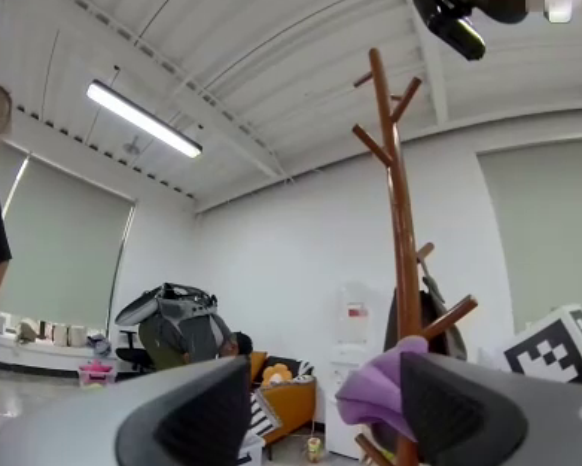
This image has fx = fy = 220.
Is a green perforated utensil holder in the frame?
No.
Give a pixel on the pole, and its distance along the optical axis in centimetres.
405,319, 26 cm
